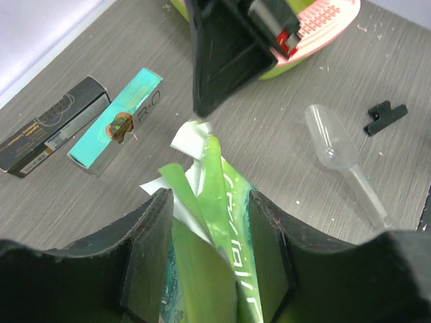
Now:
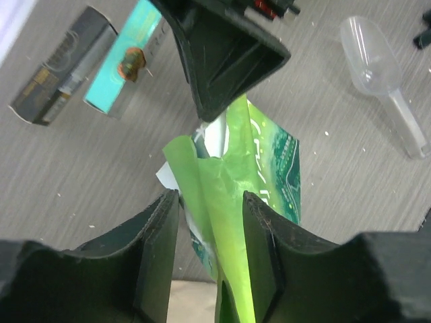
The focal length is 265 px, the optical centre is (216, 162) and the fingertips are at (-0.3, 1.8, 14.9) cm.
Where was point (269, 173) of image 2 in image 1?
[240, 226]
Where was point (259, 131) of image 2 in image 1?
[232, 185]
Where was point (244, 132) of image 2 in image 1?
[217, 179]
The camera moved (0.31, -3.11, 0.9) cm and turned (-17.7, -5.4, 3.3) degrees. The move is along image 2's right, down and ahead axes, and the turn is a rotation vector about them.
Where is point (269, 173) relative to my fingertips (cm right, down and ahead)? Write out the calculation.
In image 1: (240, 226)
Lens distortion: small
Corrected for the turn = (240, 226) rotated by (17.7, 5.4, -3.3) degrees = (266, 141)
Disparity in y = 141 - 173 = -32 px
Pixels from centre = 141 - 162 = -21 px
Depth = (focal length × move down - pixels from centre × move ahead) / disparity = (265 × (-3.11) - (-21) × 0.9) / (-32) = (-824.15 - (-18.9)) / (-32) = -805.25 / (-32) = 25.2 cm
Right of the camera = (x - centre x) × depth / focal length = (269 - 216) × 25.2 / 265 = 5.0 cm
Down from the camera = (y - centre y) × depth / focal length = (173 - 162) × 25.2 / 265 = 1.0 cm
Offset = (right, down, depth) - fingertips = (5.0, 1.0, 25.2) - (-0.3, 1.8, 14.9) = (5.3, -0.8, 10.3) cm
Between the fingers? no
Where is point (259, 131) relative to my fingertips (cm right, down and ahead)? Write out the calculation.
In image 1: (232, 185)
Lens distortion: small
Corrected for the turn = (232, 185) rotated by (17.7, 5.4, -3.3) degrees = (257, 100)
Disparity in y = 100 - 131 = -31 px
Pixels from centre = 100 - 162 = -62 px
Depth = (focal length × move down - pixels from centre × move ahead) / disparity = (265 × (-3.11) - (-62) × 0.9) / (-31) = (-824.15 - (-55.8)) / (-31) = -768.35 / (-31) = 24.8 cm
Right of the camera = (x - centre x) × depth / focal length = (259 - 216) × 24.8 / 265 = 4.0 cm
Down from the camera = (y - centre y) × depth / focal length = (131 - 162) × 24.8 / 265 = -2.9 cm
Offset = (right, down, depth) - fingertips = (4.0, -2.9, 24.8) - (-0.3, 1.8, 14.9) = (4.3, -4.7, 9.9) cm
Between the fingers? no
